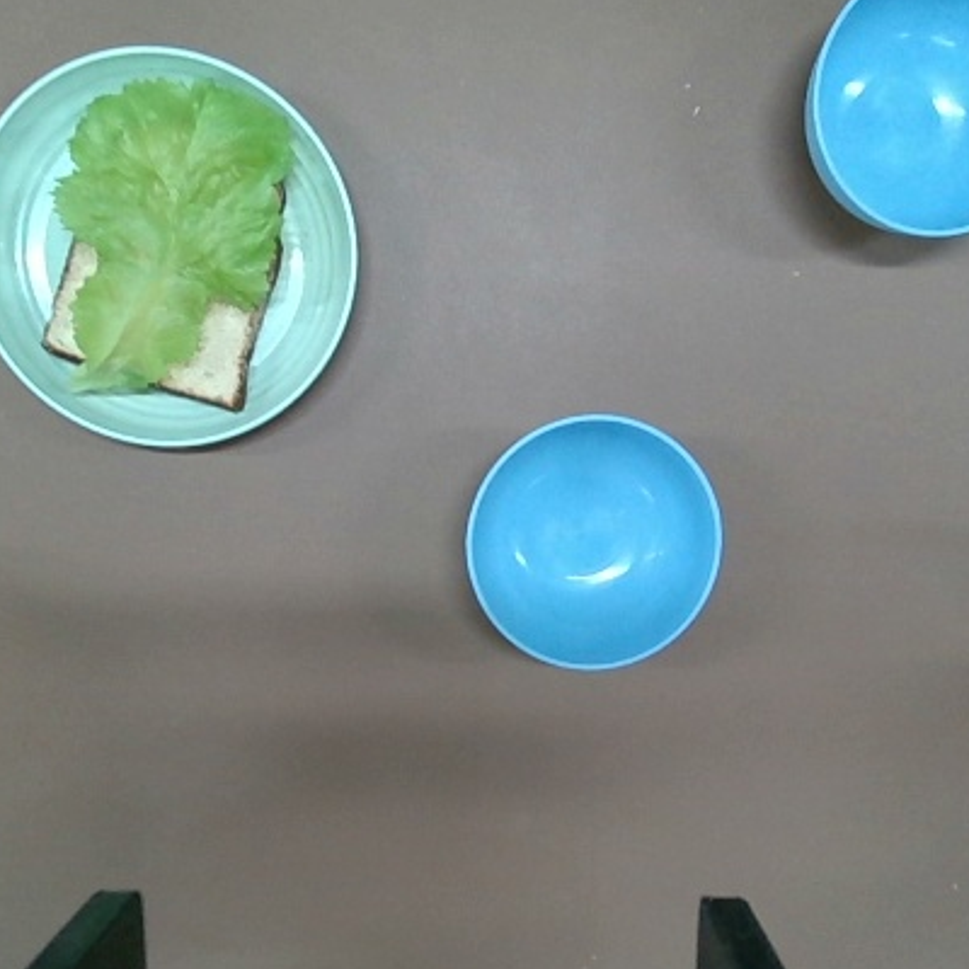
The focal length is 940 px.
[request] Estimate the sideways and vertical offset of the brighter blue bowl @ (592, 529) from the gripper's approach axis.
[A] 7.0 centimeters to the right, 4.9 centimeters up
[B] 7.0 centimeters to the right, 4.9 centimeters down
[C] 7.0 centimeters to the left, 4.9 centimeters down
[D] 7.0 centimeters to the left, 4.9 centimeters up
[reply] [A]
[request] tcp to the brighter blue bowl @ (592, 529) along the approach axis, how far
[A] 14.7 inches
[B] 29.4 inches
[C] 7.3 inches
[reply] [A]
